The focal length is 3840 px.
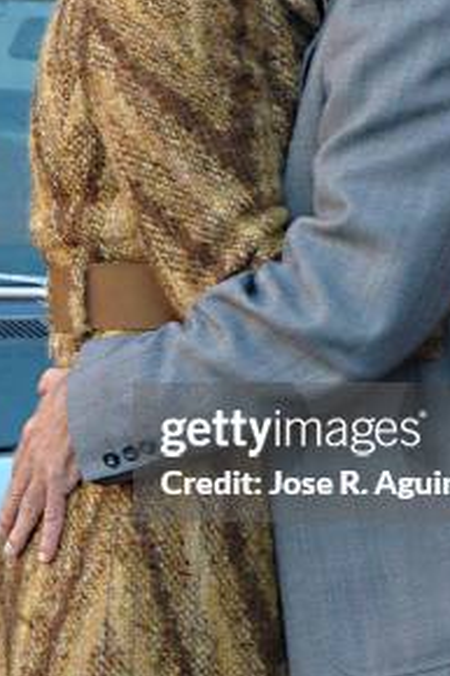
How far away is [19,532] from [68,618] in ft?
0.33

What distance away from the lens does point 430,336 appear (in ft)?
9.77

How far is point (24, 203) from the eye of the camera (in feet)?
17.9

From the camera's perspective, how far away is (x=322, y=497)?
303cm

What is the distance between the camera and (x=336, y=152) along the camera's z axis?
115 inches

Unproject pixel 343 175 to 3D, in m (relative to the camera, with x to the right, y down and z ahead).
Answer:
(0.09, -0.12, 2.91)

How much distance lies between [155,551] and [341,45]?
43cm

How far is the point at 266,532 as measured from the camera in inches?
120

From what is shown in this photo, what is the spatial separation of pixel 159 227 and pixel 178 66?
0.13 m

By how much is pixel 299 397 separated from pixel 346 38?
0.92 feet

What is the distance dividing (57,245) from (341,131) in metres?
0.31

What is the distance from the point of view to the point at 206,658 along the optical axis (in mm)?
3032

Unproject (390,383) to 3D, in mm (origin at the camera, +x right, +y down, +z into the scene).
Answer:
(129, 35, 2983)

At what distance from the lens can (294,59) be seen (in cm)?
308

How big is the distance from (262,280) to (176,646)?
12.1 inches

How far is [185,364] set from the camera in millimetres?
2991

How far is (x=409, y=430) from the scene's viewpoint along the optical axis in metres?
3.02

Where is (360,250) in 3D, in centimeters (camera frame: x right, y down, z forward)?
(10, -7, 291)
